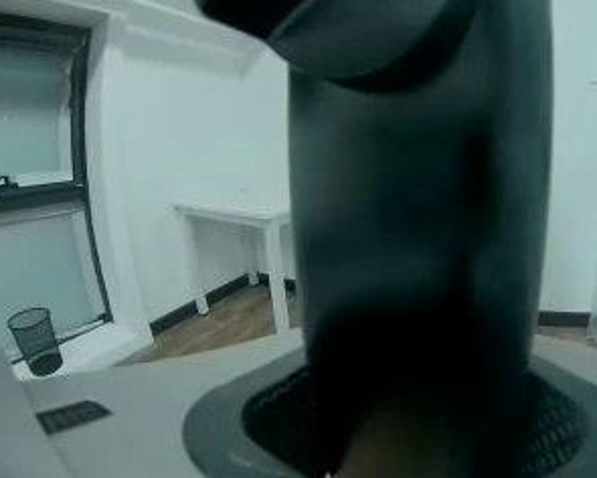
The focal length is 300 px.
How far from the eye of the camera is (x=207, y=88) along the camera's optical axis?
79.51 inches

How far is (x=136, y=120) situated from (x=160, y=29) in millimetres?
569

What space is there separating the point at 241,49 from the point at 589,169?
248.2cm

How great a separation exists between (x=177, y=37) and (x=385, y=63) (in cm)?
223.0

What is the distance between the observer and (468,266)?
0.175 feet

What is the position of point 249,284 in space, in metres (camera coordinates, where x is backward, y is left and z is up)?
(-2.640, 0.396, -0.368)

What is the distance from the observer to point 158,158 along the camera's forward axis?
1.88 meters

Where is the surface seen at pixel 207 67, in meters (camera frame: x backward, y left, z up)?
(-1.975, 0.690, 1.119)

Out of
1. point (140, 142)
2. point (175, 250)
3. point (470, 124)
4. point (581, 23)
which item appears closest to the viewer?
point (470, 124)

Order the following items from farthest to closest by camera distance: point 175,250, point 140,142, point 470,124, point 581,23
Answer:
1. point 175,250
2. point 140,142
3. point 581,23
4. point 470,124

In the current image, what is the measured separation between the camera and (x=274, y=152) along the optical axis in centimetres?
217.7

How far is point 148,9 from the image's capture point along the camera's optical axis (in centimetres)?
153.5

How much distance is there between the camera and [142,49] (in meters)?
1.60

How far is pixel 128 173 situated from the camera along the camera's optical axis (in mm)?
1738

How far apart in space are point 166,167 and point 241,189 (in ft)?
2.00

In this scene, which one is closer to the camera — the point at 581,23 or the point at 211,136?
the point at 581,23

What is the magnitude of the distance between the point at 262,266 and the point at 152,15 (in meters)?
1.88

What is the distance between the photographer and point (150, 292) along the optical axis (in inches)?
77.92

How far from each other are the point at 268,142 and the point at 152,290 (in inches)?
48.03

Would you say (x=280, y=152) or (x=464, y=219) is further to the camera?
(x=280, y=152)

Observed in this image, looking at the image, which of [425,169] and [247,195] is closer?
[425,169]

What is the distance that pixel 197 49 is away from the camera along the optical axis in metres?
1.88

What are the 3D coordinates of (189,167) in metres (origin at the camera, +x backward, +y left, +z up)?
(-2.062, 0.733, 0.445)
